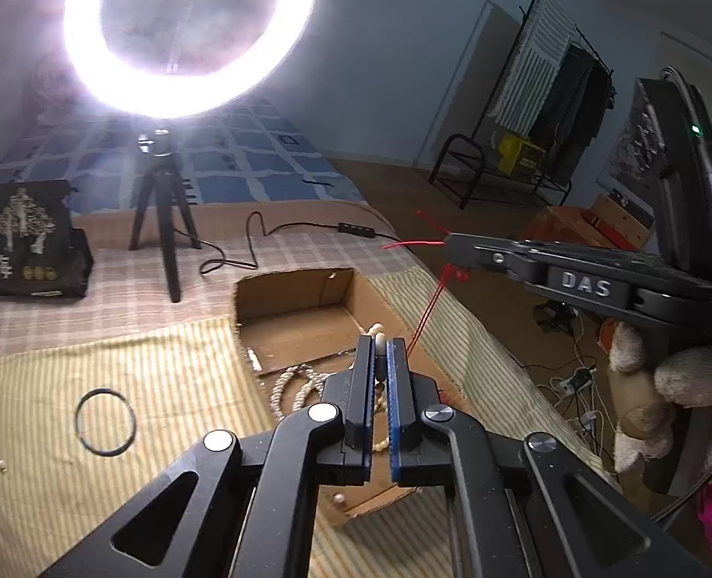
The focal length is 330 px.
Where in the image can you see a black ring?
(104,422)

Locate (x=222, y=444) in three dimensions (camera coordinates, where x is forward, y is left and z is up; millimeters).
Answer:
(68, 32, -37)

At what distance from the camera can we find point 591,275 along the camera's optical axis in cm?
9.8

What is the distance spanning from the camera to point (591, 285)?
0.10 meters

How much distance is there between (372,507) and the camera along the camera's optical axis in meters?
0.23

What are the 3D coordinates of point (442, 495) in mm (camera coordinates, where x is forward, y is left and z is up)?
(284, -83, -212)

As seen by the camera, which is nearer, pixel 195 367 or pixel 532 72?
pixel 195 367

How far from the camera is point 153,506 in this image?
4.8 centimetres

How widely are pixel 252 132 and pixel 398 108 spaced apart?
3.964 ft

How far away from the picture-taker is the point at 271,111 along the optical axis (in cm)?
120.1

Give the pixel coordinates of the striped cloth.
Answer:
[106,489]

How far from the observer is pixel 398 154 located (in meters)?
2.07

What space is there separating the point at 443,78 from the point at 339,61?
737 millimetres

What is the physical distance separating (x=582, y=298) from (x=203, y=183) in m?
0.69

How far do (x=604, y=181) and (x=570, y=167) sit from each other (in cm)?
78.1

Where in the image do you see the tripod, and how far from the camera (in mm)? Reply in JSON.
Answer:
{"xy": [164, 223], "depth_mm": 344}

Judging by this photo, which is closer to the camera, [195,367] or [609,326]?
[195,367]

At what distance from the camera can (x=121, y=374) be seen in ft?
0.90

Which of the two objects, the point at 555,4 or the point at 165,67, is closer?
the point at 165,67

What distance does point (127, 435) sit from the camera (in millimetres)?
234
